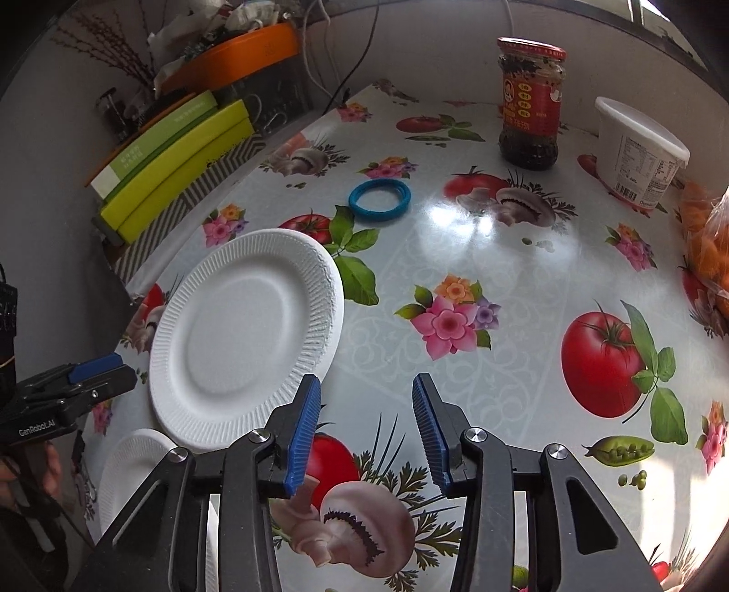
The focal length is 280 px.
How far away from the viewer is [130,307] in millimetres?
280

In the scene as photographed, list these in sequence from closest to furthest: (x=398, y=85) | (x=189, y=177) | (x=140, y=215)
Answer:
(x=140, y=215)
(x=189, y=177)
(x=398, y=85)

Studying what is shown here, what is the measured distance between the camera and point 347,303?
18.1 cm

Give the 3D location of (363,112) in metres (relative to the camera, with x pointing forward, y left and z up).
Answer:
(0.344, 0.001, 0.294)

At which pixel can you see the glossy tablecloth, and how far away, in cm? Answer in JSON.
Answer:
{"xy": [479, 283], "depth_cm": 16.6}

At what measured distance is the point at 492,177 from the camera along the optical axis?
0.221 meters

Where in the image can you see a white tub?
(638, 150)

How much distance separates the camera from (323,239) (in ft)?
0.720

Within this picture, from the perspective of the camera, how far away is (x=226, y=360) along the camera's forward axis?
0.572 feet

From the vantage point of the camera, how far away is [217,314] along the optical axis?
0.649 ft

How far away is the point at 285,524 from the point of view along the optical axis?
0.114 metres

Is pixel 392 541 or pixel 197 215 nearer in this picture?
pixel 392 541

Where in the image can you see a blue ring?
(381,199)

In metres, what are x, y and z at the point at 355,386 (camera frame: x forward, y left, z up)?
(0.150, 0.005, -0.042)

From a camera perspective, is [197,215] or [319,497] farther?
[197,215]

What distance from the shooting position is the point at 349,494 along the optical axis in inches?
4.69

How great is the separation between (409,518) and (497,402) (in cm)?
7.4

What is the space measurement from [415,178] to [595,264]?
0.572ft

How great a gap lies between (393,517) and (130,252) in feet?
1.382

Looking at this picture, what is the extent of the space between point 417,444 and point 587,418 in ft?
0.314
